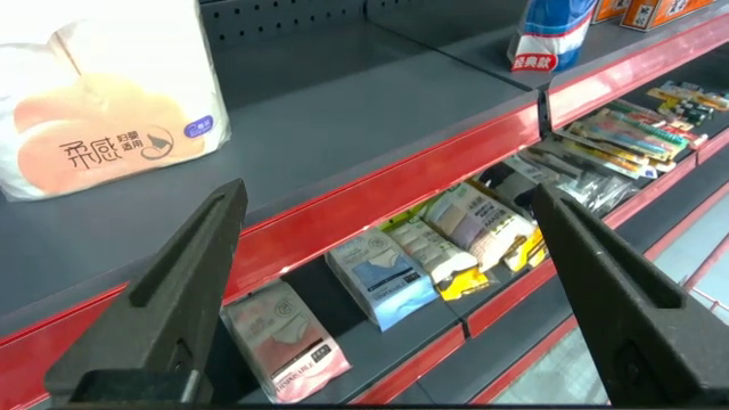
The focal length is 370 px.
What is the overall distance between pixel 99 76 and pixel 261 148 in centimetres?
11.3

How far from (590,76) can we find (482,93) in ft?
0.431

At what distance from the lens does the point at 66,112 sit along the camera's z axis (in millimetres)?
235

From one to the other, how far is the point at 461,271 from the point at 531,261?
145 millimetres

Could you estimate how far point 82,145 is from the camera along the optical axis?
0.251m

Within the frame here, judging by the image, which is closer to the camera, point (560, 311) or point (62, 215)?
point (62, 215)

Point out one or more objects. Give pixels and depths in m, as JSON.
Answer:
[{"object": "shelf", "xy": [376, 125], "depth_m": 0.323}]

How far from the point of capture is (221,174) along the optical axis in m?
0.280

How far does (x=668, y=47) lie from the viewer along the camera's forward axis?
0.459m

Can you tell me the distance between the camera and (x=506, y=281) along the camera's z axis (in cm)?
70.2

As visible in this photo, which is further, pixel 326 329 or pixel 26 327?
pixel 326 329

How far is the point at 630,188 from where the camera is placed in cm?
84.3

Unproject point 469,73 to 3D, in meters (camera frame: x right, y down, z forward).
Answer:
(0.114, -0.144, 0.400)

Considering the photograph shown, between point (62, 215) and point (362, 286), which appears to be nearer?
point (62, 215)

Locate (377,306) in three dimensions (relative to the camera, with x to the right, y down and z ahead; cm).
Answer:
(2.4, 16.1, 61.3)

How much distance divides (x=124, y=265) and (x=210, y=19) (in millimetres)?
351

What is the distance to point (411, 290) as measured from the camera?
0.643 m

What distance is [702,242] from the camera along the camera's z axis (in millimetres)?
1448
